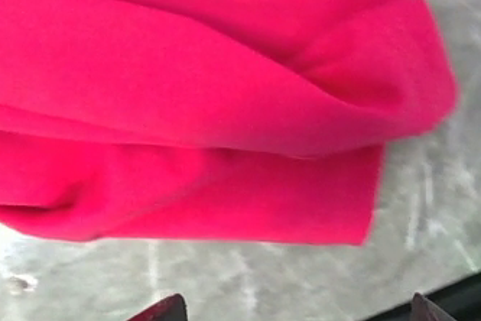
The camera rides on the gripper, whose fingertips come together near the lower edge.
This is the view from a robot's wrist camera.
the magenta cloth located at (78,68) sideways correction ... 68 millimeters left
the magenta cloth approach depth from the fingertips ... 70 millimeters
